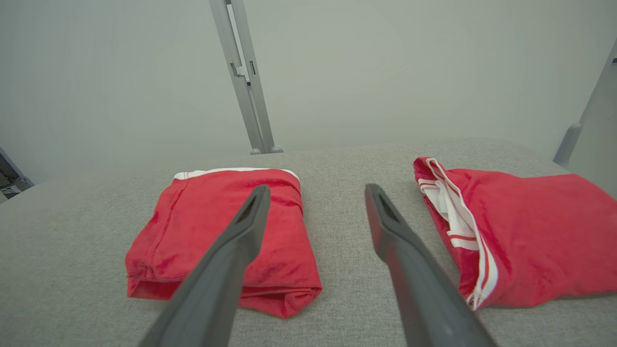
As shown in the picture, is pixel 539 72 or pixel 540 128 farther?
pixel 540 128

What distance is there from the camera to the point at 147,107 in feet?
2.430

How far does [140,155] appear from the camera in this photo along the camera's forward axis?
839mm

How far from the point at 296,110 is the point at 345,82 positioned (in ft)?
0.529

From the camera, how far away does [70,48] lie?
65.6cm

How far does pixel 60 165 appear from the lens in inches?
34.87

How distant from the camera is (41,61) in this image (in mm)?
680

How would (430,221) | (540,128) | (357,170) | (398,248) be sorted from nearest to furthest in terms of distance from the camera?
(398,248) < (430,221) < (357,170) < (540,128)

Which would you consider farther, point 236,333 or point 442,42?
point 442,42

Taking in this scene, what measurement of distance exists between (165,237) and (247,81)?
576 mm

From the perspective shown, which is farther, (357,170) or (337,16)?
(337,16)

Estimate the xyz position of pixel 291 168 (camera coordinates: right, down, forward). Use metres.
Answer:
(-0.025, -0.007, 0.397)

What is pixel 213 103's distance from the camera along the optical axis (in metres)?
0.719

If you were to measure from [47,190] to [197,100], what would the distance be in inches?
16.18

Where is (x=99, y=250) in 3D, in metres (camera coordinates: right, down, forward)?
(-0.255, 0.097, 0.285)

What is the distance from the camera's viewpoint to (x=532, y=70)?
609 millimetres

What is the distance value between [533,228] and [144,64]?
2.924 feet

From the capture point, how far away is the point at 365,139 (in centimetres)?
74.7

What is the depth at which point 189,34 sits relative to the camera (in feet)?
2.045

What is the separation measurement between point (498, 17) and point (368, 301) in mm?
732

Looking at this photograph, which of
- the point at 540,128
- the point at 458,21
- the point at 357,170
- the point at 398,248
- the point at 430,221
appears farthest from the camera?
the point at 540,128

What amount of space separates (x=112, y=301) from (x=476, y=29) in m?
0.852

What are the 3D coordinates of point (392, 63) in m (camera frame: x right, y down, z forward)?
(0.229, -0.290, 0.627)
